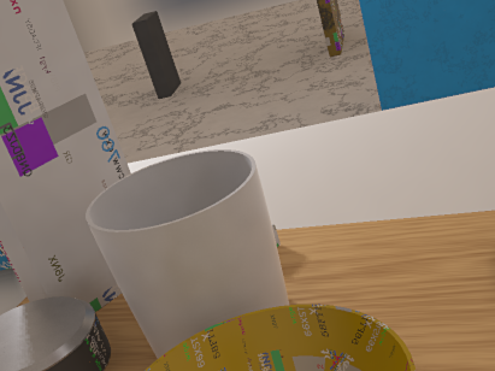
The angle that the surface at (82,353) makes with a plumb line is 0°.
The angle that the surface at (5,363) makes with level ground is 0°.
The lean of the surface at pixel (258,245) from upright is 3°.
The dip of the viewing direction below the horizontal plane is 22°.
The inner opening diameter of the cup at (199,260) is 0.093 m.
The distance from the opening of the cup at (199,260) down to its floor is 0.094 m.
